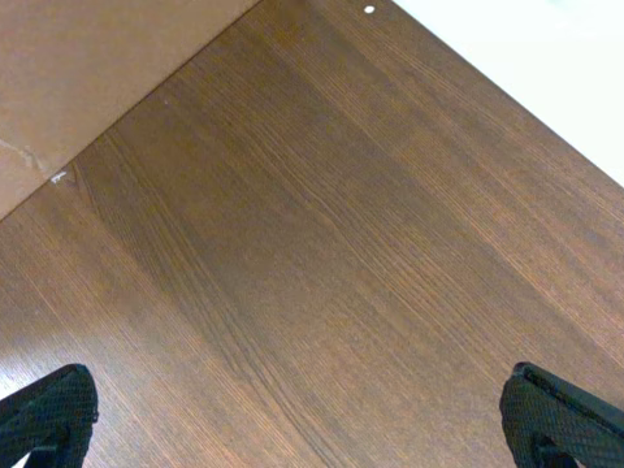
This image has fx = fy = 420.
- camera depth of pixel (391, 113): 475 millimeters
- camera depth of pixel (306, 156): 467 millimeters
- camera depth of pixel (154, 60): 479 millimeters
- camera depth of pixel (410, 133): 469 millimeters
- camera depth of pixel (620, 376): 405 millimeters
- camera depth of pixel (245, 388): 414 millimeters
